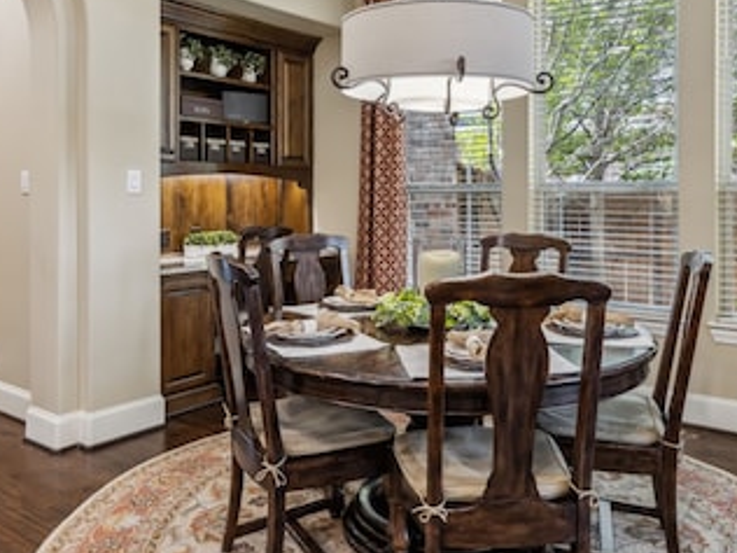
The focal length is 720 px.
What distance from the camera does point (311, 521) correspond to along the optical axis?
2766 mm

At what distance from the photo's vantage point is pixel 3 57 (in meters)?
3.91

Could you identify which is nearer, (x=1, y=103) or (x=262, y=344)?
(x=262, y=344)

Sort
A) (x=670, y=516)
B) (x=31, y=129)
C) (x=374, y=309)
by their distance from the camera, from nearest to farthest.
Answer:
(x=670, y=516) < (x=374, y=309) < (x=31, y=129)

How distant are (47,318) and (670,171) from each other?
3257mm

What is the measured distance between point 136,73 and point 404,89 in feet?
5.64

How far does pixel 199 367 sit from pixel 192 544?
171 cm

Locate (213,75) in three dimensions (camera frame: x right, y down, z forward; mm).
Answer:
(-983, -1278, 4466)

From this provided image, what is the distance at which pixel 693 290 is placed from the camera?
223 centimetres

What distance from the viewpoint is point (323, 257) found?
12.1 ft

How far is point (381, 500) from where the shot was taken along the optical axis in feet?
9.00

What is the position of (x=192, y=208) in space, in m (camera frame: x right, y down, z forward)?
(-1.13, -0.45, 4.63)

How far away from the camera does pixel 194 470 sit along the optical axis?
3271 mm

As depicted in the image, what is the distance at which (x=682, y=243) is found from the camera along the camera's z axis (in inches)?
147

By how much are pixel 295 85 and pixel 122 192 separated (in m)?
1.87

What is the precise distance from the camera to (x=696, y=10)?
3.54 meters

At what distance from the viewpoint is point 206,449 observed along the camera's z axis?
3527mm

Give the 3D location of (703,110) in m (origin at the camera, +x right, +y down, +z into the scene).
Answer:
(1.70, -0.84, 3.57)

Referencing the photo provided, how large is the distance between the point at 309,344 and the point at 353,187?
281cm

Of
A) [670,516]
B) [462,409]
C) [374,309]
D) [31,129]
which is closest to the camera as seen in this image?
[462,409]

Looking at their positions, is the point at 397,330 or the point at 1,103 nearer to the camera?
the point at 397,330

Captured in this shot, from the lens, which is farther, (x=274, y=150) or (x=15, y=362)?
(x=274, y=150)

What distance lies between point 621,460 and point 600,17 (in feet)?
8.67
